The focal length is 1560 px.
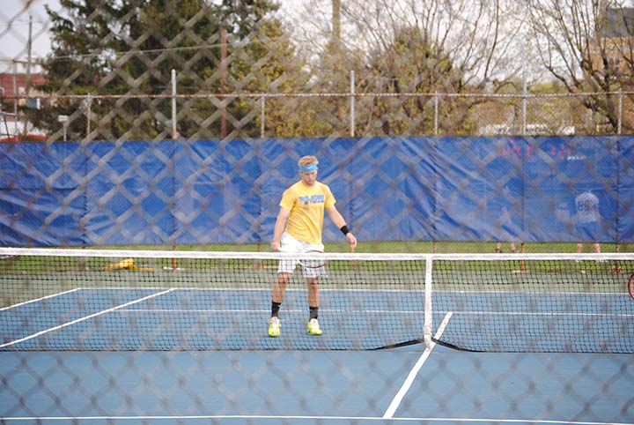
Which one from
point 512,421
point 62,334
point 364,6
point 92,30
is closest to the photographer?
point 92,30

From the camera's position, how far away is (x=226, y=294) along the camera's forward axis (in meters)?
19.5

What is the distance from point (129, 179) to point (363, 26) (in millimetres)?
5444

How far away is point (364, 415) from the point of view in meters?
8.81

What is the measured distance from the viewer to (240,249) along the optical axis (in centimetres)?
2227

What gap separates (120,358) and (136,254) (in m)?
2.30

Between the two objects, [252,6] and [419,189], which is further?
[419,189]

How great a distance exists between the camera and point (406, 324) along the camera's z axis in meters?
15.2

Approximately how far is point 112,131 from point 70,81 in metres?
11.8

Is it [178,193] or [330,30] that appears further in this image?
[178,193]

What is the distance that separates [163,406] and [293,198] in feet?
15.7

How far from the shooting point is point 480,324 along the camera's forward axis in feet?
49.7

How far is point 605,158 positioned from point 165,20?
14.3m

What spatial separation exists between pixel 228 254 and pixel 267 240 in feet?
27.6

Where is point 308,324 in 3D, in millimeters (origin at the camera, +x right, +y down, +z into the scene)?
(-75, 1000, 13969)

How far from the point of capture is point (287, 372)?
36.4 feet

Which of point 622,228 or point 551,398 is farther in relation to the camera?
point 622,228

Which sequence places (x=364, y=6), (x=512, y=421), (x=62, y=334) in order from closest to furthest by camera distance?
(x=512, y=421)
(x=62, y=334)
(x=364, y=6)

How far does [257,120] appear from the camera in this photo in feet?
58.5

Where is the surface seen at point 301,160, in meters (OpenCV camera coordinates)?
(-0.13, -0.45, 13.58)

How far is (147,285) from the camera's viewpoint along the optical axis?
823 inches

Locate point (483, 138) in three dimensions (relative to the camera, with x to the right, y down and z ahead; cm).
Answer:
(212, -93, 1975)

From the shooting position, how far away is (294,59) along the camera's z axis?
44.2 feet
